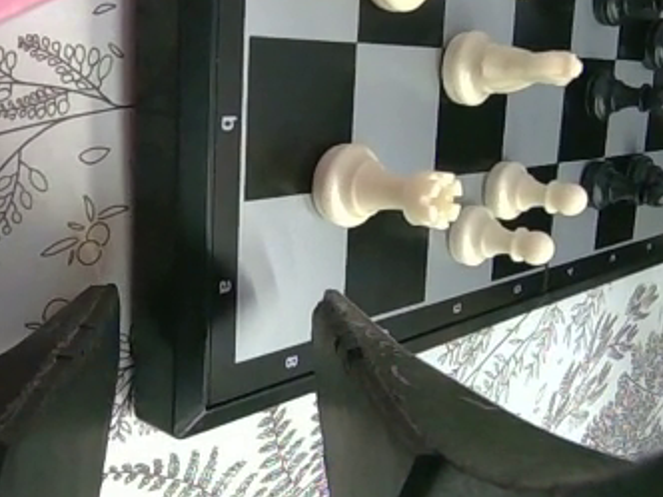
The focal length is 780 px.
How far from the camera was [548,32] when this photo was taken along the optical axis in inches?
8.90

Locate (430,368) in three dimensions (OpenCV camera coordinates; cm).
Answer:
(1.2, 1.5, 10.3)

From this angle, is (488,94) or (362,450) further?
(488,94)

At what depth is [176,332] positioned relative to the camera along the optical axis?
0.147m

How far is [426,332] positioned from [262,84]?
87 millimetres

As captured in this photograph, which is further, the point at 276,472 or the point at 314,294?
the point at 276,472

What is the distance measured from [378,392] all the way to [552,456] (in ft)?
0.081

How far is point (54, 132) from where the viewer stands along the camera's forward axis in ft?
0.442

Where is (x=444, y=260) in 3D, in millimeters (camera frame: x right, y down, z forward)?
(28, 3, 207)

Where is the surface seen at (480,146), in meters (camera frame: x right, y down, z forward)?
(0.038, -0.027, 0.210)

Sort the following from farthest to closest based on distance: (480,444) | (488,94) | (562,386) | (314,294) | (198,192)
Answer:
1. (562,386)
2. (488,94)
3. (314,294)
4. (198,192)
5. (480,444)

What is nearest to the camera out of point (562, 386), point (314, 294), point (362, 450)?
point (362, 450)

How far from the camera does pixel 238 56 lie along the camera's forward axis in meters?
0.142

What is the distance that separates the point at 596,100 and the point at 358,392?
0.176 meters

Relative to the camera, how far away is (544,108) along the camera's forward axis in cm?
23.2

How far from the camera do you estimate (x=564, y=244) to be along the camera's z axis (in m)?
0.257

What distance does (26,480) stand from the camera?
0.080 m

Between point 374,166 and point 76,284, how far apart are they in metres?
0.064

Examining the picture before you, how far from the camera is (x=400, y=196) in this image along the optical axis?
0.155 m

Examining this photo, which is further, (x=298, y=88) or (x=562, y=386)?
(x=562, y=386)

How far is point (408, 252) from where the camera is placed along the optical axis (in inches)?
7.66

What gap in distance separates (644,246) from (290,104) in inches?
7.79

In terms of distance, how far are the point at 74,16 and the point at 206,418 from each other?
81 mm
